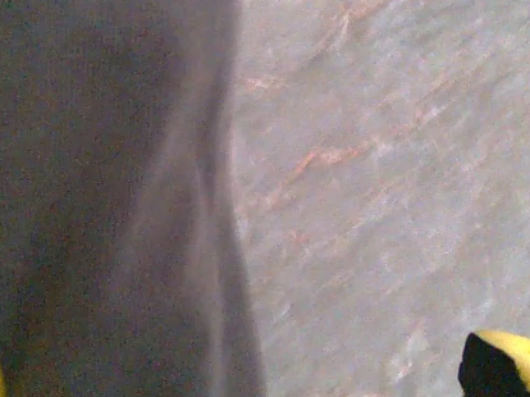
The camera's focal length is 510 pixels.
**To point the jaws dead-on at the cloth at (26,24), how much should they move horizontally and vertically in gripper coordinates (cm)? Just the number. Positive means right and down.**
(-4.3, -5.4)

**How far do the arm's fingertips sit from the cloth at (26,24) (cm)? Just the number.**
8.1

